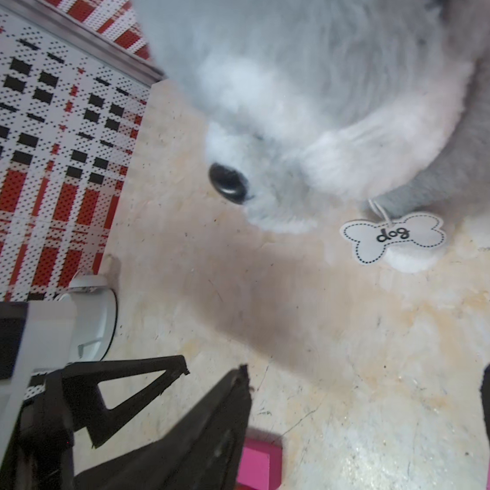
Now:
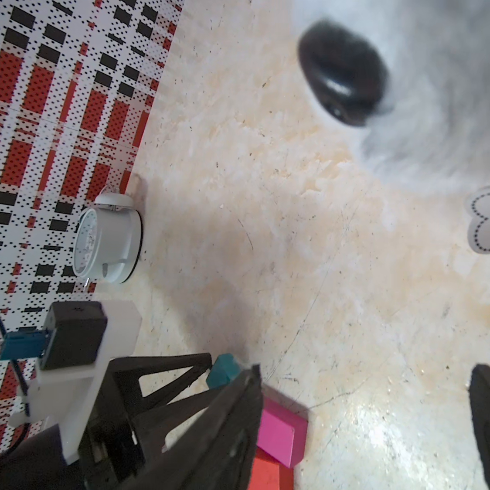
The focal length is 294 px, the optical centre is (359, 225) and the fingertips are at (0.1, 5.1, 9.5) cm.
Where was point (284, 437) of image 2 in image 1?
[260, 466]
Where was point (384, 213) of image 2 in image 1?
[326, 252]
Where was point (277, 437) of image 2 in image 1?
[253, 467]
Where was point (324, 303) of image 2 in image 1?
[286, 337]
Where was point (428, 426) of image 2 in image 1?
[376, 420]
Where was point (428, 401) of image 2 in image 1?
[374, 399]
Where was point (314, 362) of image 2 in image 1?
[283, 392]
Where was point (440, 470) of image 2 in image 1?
[389, 455]
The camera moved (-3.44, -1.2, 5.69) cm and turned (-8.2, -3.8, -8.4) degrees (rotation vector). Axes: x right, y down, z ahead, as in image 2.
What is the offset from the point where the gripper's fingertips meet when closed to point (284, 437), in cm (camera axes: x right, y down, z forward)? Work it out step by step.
Match in image 1: (260, 466)
Lens distortion: small
Corrected for the turn = (260, 466) rotated by (8.2, 3.8, 8.4) degrees = (262, 385)
Disparity in y = 385 - 437 = -52 px
Pixels from centre = 385 - 225 = 160 px
Depth = (focal length · move down - pixels from centre · move ahead) / disparity = (294 · (-1.2) - 160 · 5.69) / (-52) = (-352.8 - 910.4) / (-52) = -1263.2 / (-52) = 24.3 cm
Right of the camera ≈ -6.2 cm
Down from the camera ≈ 16.5 cm
From the fingertips = (right, down, depth) - fingertips = (-6.2, 16.5, 24.3) - (0.1, 5.1, 9.5) = (-6.3, 11.4, 14.8) cm
Between the fingers? no
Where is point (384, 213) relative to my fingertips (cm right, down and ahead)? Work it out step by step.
Match in image 1: (326, 252)
Lens distortion: small
Corrected for the turn = (326, 252) rotated by (8.2, 3.8, 8.4) degrees = (345, 206)
Disparity in x = 345 - 384 = -39 px
Pixels from centre = 345 - 359 = -14 px
Depth = (focal length · move right - pixels from centre · move ahead) / disparity = (294 · (-3.44) - (-14) · 5.69) / (-39) = (-1011.36 - (-79.66)) / (-39) = -931.7 / (-39) = 23.9 cm
Right of the camera = (x - centre x) · depth / focal length = (384 - 359) · 23.9 / 294 = 2.0 cm
Down from the camera = (y - centre y) · depth / focal length = (213 - 225) · 23.9 / 294 = -1.0 cm
From the fingertips = (right, down, depth) - fingertips = (2.0, -1.0, 23.9) - (0.1, 5.1, 9.5) = (1.9, -6.1, 14.4) cm
Between the fingers? no
